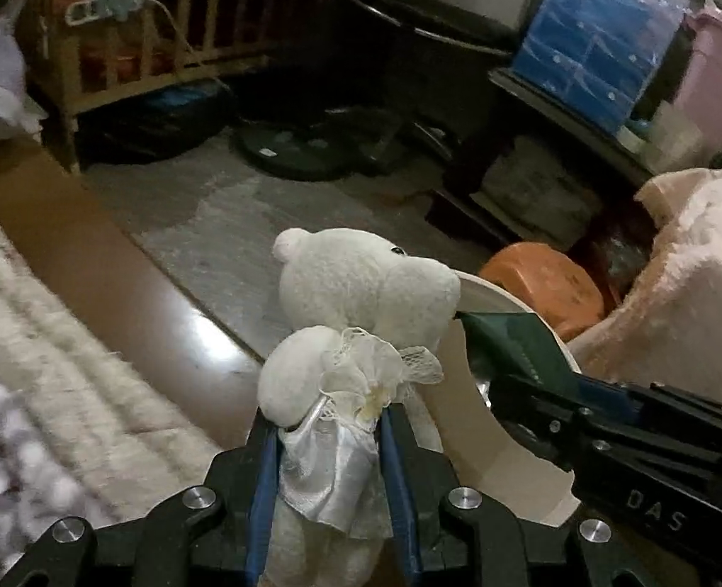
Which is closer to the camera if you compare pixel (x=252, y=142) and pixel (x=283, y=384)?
Pixel (x=283, y=384)
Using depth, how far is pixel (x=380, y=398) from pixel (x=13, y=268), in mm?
About 198 millimetres
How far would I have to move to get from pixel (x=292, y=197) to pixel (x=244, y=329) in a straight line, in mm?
About 421 millimetres
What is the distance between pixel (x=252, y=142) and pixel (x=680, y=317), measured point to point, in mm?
About 1054 millimetres
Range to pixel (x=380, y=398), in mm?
About 116 millimetres
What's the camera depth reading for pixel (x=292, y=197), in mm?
About 1059 millimetres
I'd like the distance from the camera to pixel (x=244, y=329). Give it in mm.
About 770 millimetres
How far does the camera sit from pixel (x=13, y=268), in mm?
About 174 millimetres
